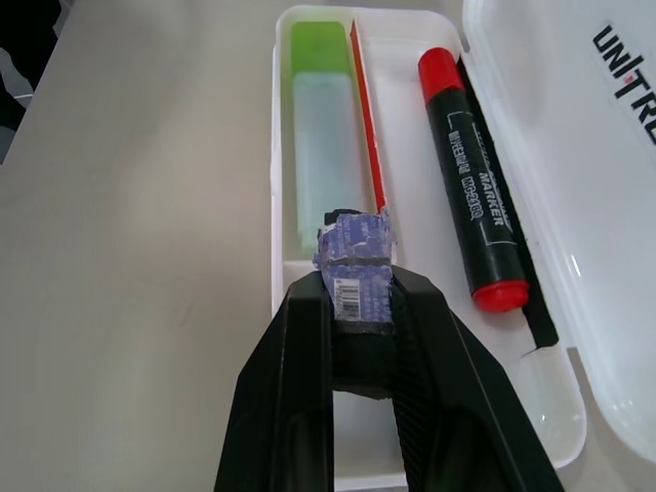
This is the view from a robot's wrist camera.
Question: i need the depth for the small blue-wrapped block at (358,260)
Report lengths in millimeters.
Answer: 85

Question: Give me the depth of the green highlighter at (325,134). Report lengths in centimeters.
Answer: 17

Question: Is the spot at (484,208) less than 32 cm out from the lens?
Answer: yes

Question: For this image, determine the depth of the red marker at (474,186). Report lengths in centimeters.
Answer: 15

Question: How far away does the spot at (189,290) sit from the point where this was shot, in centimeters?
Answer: 14

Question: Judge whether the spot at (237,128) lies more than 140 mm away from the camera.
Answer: yes

